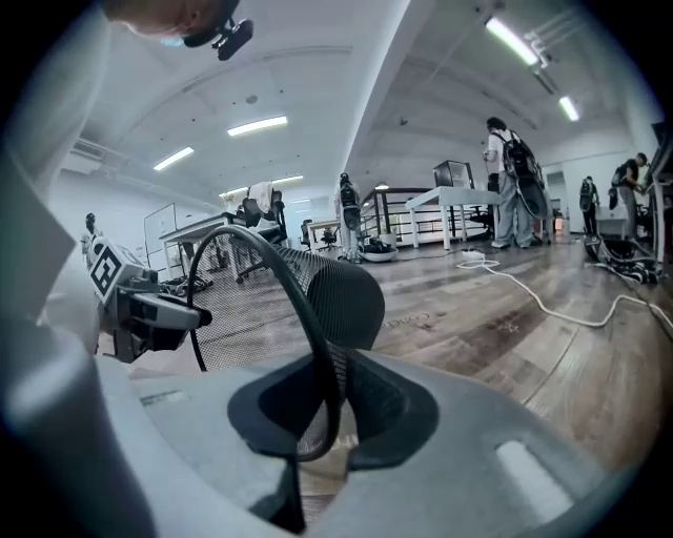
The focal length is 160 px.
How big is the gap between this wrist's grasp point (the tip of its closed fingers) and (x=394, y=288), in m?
0.64

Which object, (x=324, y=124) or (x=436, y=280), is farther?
(x=324, y=124)

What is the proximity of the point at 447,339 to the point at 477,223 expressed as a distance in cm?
343.7

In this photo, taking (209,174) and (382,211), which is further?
(209,174)

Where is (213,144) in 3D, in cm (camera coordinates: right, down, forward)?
(-358.1, -361.0, 313.5)

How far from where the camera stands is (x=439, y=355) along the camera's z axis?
0.26 meters

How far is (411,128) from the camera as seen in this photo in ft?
11.60

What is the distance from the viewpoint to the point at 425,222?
256.6 centimetres

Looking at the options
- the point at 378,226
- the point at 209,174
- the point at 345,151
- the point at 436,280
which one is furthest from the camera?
the point at 209,174

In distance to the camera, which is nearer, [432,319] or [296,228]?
[432,319]

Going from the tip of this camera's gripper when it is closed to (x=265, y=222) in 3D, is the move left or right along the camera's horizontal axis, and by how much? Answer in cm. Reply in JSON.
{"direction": "left", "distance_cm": 73.4}

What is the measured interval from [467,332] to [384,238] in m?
2.04

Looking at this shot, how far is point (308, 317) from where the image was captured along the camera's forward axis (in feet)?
0.31

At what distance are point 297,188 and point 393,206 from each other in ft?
14.93

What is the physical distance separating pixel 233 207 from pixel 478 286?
2.43 metres

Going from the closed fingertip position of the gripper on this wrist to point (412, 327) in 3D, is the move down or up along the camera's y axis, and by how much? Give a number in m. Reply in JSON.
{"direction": "down", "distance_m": 0.096}

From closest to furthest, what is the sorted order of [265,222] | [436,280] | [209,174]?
[436,280] → [265,222] → [209,174]

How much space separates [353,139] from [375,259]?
105.72 inches

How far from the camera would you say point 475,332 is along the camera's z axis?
28.4cm

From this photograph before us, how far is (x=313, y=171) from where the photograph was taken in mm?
5544

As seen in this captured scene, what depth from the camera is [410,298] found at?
547 millimetres

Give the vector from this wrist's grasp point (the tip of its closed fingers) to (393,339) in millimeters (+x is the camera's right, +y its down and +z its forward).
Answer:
(135, 110, 232)

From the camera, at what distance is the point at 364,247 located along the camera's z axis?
1.52 m

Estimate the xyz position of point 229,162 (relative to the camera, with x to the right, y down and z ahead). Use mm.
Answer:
(-3804, -3764, 4279)

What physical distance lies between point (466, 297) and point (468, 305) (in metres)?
0.06

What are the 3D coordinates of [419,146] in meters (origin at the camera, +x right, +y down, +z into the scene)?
(2.762, -4.220, 4.275)

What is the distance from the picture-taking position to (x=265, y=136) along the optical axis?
3532 millimetres
